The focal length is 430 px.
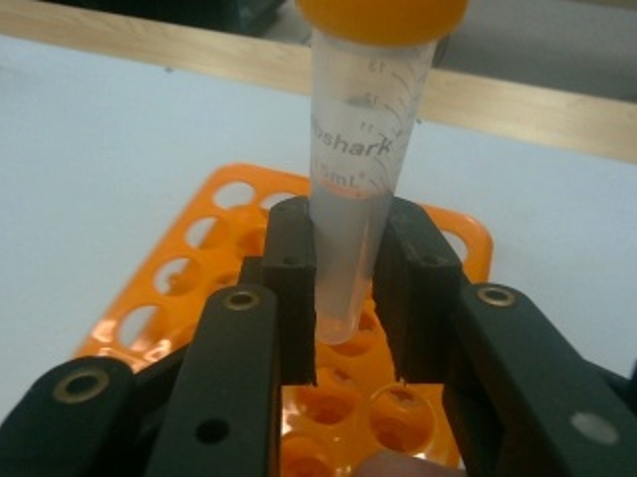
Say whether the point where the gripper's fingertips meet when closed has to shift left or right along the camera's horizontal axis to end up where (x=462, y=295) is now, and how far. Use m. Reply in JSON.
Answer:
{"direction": "right", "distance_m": 0.018}

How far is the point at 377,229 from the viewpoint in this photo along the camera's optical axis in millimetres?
86

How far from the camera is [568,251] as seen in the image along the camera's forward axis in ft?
0.722

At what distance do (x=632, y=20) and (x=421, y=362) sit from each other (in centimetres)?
230.8

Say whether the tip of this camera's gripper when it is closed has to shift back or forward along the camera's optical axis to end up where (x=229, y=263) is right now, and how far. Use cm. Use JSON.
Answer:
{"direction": "forward", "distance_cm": 5.1}

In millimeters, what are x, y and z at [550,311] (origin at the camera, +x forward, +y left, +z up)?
(200, -107, -34)

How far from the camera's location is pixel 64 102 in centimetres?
31.9

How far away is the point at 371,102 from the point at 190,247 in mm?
124

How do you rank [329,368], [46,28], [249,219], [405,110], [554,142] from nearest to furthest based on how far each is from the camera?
1. [405,110]
2. [329,368]
3. [249,219]
4. [554,142]
5. [46,28]

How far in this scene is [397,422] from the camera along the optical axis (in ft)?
0.411

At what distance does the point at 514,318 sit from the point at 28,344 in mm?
212

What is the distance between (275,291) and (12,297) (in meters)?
0.200

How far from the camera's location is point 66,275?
0.221 meters

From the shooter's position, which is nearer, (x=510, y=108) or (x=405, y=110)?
(x=405, y=110)

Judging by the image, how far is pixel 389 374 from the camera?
0.134 metres

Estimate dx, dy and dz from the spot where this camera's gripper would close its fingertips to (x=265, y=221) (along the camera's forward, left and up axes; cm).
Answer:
(6.3, 2.9, 1.3)

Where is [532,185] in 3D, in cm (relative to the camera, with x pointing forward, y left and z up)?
(24.9, -12.3, 3.0)

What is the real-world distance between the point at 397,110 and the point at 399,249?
30 millimetres

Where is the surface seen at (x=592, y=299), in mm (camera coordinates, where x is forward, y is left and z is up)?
(203, -128, -28)

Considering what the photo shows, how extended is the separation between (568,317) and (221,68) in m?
0.328

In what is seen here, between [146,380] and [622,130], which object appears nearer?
[146,380]

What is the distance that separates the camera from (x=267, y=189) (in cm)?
18.8

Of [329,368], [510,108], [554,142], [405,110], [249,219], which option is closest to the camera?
[405,110]

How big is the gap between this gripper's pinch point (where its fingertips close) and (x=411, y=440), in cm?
5.5

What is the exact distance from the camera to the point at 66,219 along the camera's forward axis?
0.245 m

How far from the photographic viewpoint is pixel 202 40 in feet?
1.363

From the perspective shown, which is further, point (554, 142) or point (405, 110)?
point (554, 142)
